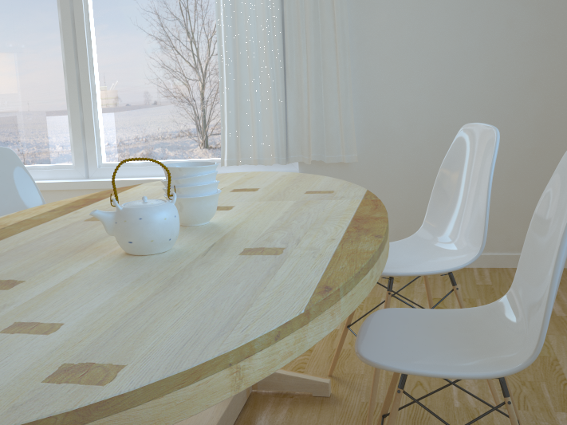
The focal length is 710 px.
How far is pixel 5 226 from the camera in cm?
195

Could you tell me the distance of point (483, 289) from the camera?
3553mm

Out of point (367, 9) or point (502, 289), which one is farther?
point (367, 9)

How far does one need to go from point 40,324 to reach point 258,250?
0.54m

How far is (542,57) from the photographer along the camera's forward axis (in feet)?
12.0

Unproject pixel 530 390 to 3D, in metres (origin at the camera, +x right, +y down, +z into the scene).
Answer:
(0.83, 0.59, 2.46)

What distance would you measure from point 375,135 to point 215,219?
86.1 inches

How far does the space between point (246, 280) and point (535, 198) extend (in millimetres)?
2883

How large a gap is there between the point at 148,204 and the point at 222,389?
647mm

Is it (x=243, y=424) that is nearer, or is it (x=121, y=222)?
(x=121, y=222)

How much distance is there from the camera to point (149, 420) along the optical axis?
89 centimetres

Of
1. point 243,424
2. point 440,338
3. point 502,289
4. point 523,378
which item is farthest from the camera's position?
point 502,289

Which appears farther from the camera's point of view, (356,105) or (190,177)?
(356,105)

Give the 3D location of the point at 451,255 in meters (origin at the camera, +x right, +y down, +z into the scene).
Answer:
(0.56, 0.14, 2.40)

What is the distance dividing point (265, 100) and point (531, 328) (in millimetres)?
2510

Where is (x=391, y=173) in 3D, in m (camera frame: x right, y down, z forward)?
(0.59, -0.22, 3.94)

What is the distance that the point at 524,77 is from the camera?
12.2 feet

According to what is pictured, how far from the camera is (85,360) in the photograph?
3.16 feet

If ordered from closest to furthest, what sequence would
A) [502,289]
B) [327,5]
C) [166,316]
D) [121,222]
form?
1. [166,316]
2. [121,222]
3. [502,289]
4. [327,5]

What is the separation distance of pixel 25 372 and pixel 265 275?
0.51 metres

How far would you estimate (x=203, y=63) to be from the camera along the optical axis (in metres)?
4.12

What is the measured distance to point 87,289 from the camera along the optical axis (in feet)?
4.26

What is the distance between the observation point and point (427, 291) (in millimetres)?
2600
